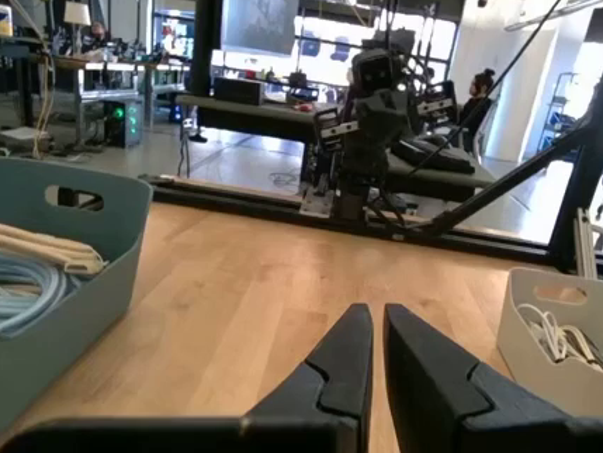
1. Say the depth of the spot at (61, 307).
306 mm.
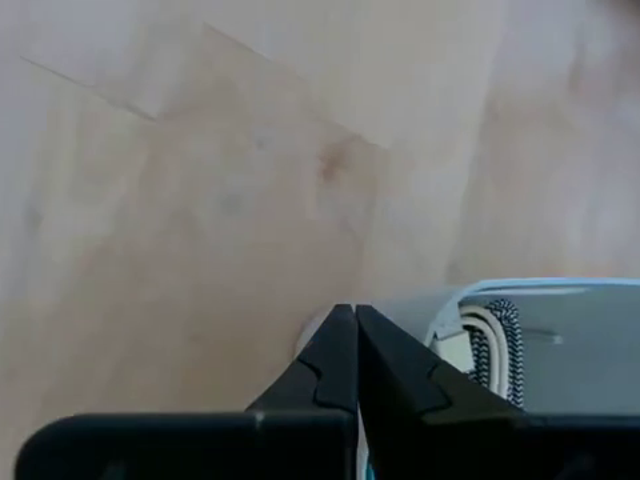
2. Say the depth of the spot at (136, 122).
150 mm.
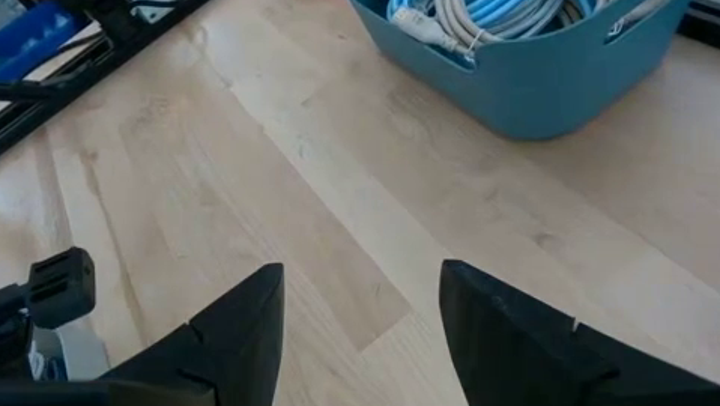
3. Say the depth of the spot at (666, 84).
380 mm.
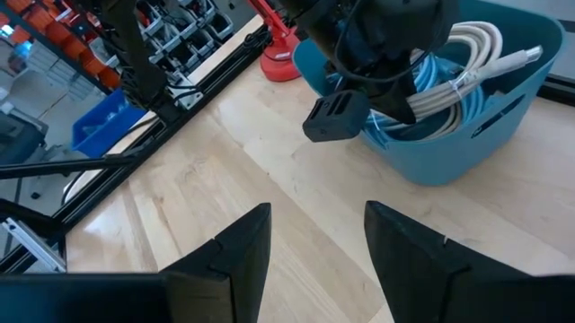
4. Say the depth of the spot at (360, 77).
240 mm.
